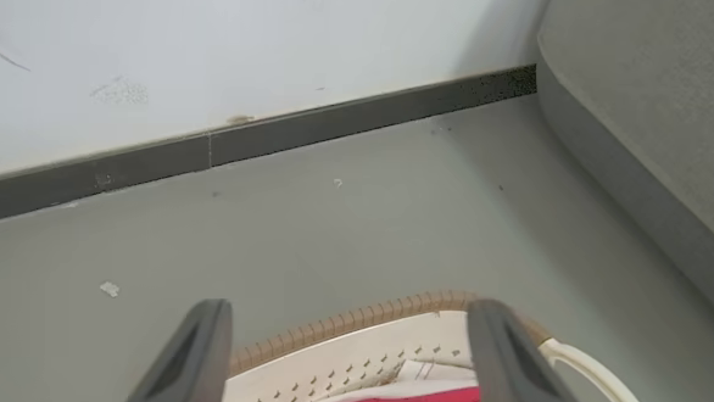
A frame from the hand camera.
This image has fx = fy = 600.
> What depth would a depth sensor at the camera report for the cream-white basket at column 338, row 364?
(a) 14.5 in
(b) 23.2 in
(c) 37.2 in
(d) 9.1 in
a
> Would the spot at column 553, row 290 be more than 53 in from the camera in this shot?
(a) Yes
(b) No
b
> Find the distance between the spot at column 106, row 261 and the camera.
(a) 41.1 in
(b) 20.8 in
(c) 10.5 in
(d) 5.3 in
b
